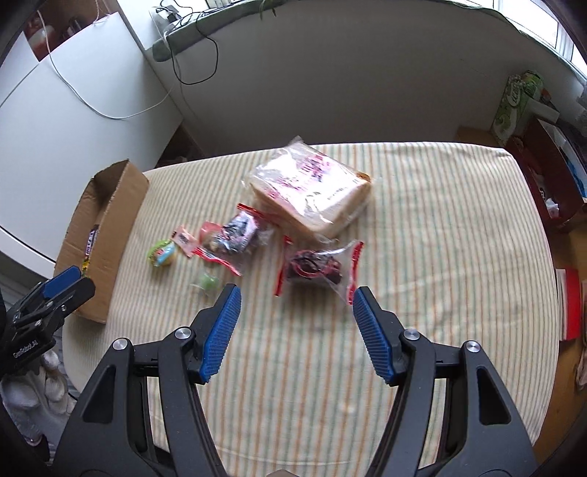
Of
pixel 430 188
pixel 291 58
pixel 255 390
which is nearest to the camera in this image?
pixel 255 390

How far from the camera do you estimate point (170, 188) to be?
0.30 meters

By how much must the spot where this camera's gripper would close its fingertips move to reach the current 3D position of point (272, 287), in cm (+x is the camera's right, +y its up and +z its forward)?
(-2.2, -1.4, 7.6)

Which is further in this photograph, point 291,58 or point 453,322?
point 291,58

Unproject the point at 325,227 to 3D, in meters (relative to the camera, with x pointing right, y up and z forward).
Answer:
(0.026, 0.004, 0.185)

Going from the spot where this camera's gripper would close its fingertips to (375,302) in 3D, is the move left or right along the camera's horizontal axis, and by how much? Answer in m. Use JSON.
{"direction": "right", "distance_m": 0.035}

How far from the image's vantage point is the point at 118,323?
217 millimetres

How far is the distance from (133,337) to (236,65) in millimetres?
645

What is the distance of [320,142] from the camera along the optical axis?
0.72 meters

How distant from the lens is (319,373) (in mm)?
160

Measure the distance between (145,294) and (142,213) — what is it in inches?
5.30

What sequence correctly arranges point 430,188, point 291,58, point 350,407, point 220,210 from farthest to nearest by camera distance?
point 291,58 → point 220,210 → point 430,188 → point 350,407

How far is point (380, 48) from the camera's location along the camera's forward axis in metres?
0.39

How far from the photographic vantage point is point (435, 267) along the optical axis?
0.18 m

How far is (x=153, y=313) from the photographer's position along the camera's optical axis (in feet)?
0.71

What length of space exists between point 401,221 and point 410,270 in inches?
1.99

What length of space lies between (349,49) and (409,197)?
46.0 centimetres

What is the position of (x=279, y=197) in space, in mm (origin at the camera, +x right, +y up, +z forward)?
(-14, 31, 203)

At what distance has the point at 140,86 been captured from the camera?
439 mm

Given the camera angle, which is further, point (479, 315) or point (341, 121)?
point (341, 121)

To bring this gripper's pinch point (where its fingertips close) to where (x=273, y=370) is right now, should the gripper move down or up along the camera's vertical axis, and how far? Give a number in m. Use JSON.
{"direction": "down", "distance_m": 0.082}

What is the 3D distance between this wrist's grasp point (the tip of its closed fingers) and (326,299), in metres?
0.07

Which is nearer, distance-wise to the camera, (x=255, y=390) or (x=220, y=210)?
(x=255, y=390)

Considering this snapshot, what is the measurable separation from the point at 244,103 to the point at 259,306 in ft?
2.03

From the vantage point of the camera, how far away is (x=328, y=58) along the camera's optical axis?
1.456 ft

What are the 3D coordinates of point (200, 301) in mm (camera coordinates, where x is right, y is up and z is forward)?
(-98, -72, 213)

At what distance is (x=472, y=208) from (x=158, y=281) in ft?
1.22
